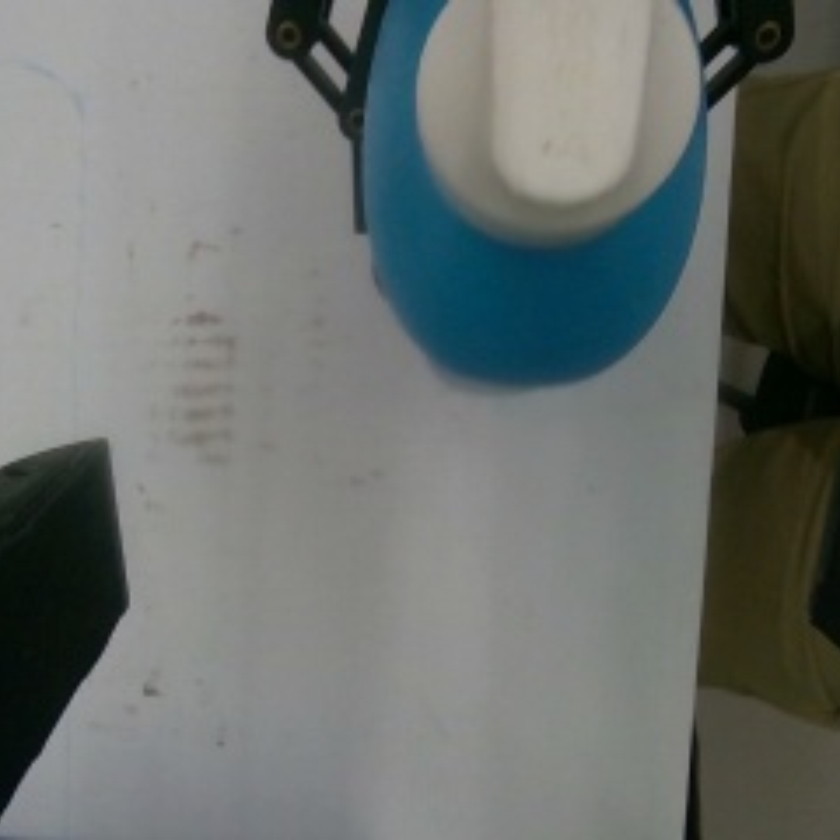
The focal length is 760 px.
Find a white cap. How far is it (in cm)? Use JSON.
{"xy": [561, 78], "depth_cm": 7.8}
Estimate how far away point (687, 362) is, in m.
0.347
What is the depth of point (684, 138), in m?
0.090
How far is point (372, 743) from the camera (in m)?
0.361
